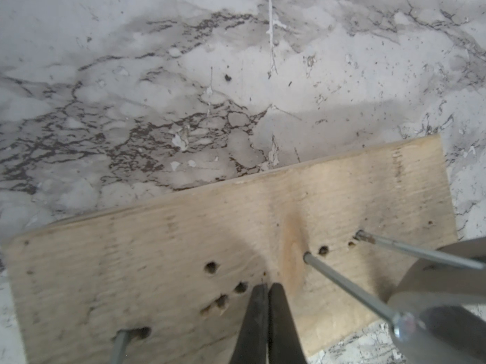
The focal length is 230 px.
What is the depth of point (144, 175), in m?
0.121
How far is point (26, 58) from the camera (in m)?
0.106
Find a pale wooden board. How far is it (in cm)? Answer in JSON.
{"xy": [104, 272], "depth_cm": 7.9}
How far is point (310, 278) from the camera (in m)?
0.101
